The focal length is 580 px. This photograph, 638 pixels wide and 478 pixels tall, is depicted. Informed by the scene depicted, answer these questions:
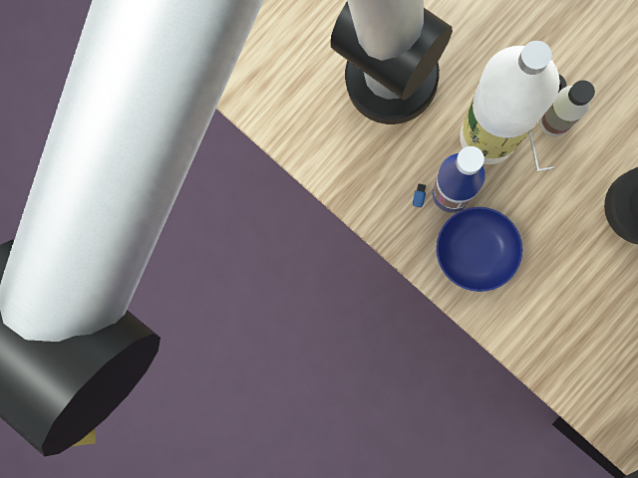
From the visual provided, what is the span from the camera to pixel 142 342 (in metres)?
0.430

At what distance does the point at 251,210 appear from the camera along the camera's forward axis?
1644 mm

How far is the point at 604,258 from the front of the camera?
85.1 centimetres

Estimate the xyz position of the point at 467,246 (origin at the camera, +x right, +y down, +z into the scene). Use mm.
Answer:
(224, 11, 875)

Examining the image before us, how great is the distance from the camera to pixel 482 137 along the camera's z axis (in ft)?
2.525

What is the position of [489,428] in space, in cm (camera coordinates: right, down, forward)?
(44.6, 49.5, 150.5)

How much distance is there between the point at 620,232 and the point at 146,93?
2.435ft

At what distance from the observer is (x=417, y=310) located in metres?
1.558

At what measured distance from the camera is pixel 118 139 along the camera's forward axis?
33.2 cm

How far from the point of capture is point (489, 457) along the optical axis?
4.916 feet

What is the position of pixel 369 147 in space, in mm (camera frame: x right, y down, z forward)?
(79, -143, 913)

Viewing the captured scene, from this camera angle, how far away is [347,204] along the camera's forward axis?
2.984 ft

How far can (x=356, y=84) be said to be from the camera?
2.919 ft

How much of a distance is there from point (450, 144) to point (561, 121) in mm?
166

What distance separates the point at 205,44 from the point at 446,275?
609 millimetres

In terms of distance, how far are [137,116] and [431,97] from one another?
62.9cm
